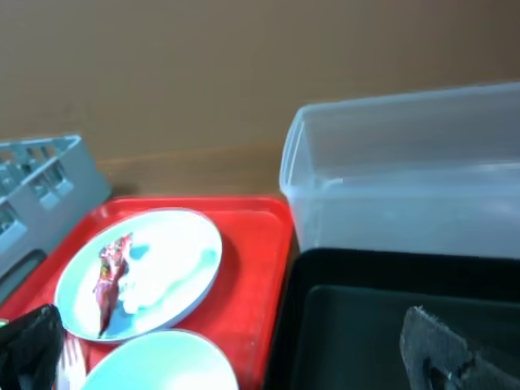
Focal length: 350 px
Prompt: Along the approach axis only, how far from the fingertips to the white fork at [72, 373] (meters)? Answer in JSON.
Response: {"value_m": 0.141}

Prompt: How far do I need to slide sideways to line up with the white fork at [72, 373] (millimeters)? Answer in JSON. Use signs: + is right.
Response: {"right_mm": -140}

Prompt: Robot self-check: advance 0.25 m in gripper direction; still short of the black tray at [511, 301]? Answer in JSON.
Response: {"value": false}

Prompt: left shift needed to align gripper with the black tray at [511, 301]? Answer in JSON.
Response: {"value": false}

